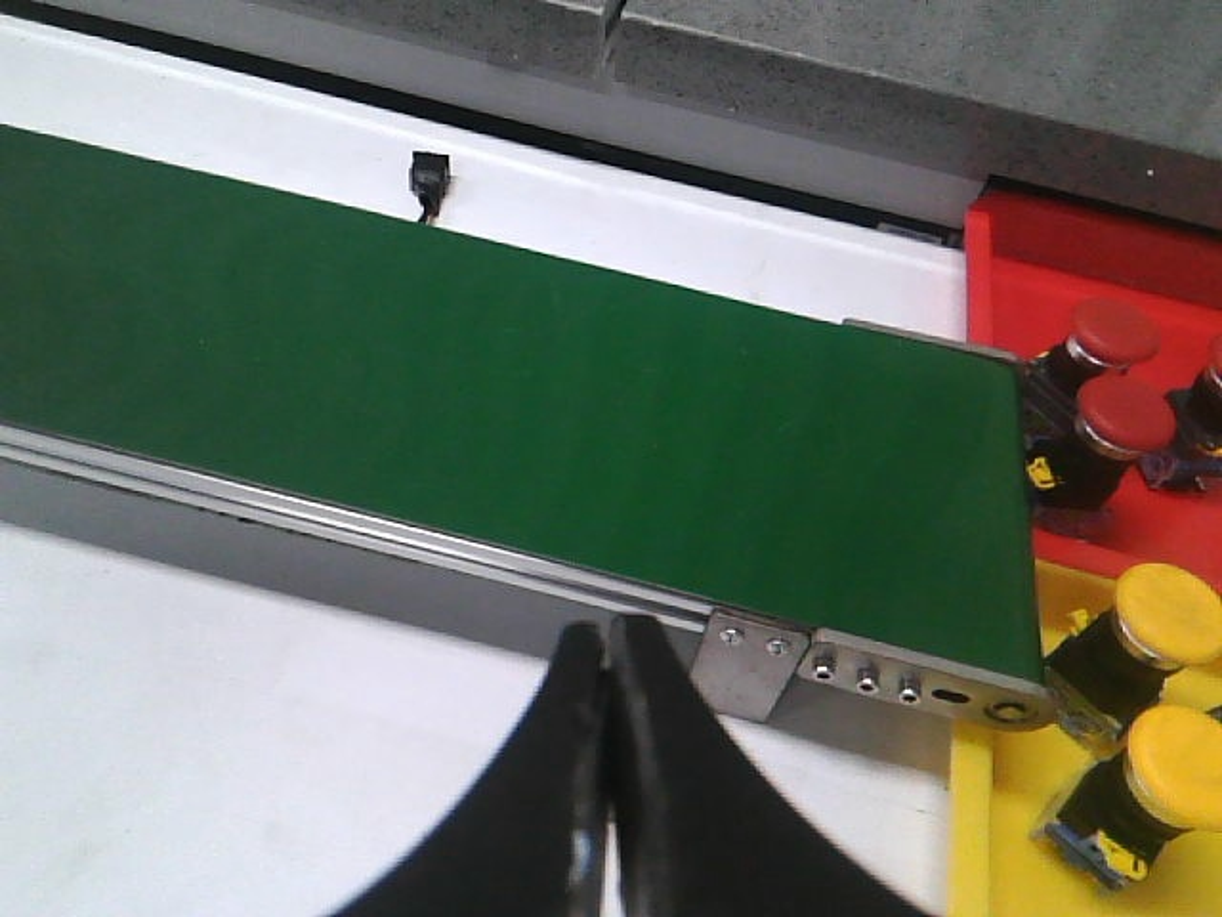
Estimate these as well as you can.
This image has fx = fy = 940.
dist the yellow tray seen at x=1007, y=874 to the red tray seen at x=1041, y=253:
34.7cm
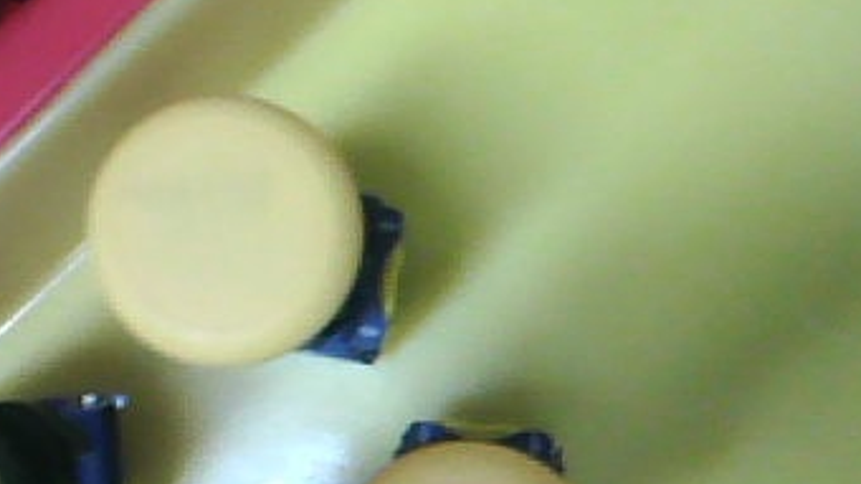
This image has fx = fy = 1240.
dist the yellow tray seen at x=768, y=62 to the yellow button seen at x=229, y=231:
12.3cm
